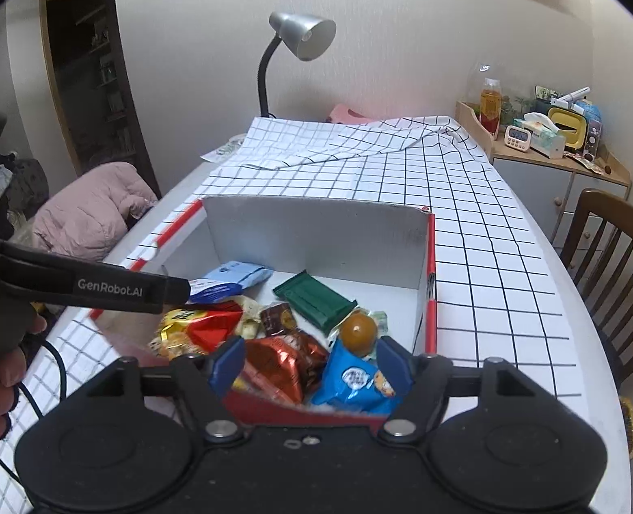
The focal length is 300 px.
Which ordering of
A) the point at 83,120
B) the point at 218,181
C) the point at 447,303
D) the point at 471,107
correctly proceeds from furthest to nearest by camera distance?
the point at 83,120
the point at 471,107
the point at 218,181
the point at 447,303

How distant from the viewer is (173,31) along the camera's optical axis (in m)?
0.81

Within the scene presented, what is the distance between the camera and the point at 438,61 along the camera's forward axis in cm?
79.0

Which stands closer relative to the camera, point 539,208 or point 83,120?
point 539,208

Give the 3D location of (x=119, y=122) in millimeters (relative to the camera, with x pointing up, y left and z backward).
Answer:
(1489, 2125, -2542)

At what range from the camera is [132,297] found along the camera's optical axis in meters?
0.12

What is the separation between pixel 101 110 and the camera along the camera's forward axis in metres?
2.46

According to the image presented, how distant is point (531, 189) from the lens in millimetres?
677

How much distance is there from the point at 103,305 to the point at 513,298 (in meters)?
0.41

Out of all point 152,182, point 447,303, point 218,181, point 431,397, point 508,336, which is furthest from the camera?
point 152,182

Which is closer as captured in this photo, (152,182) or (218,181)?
(218,181)

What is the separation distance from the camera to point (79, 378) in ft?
0.89

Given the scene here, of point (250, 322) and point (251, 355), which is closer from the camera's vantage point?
point (251, 355)

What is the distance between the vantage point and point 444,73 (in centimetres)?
81.0

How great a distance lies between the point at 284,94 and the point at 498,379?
3.594 feet

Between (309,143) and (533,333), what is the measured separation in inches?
28.13

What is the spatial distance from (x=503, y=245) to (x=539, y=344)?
0.608ft

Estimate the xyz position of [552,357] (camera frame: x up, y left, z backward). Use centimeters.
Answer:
(-10.8, -26.5, -24.7)

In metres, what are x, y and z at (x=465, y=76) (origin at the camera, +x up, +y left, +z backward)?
(0.614, -0.499, -0.796)

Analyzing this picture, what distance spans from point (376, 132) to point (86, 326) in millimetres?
807

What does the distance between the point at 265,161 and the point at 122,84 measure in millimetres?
2428

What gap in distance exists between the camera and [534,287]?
0.33 metres

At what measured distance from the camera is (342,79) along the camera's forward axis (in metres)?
0.90
